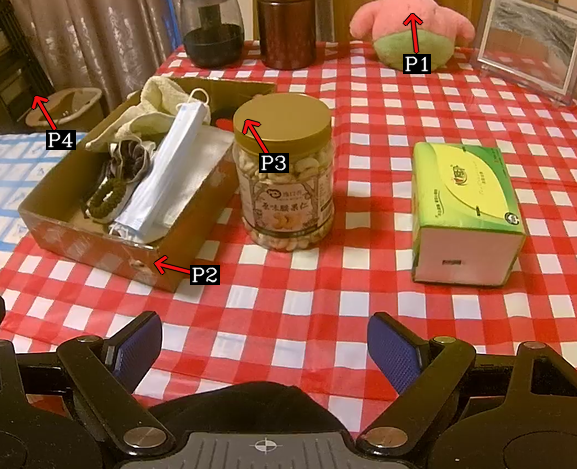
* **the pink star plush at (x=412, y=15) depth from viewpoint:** 62.2 cm
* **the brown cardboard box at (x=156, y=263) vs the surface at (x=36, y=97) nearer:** The brown cardboard box at (x=156, y=263)
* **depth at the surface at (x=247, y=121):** 36.7 cm
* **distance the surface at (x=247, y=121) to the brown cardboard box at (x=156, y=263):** 15.6 cm
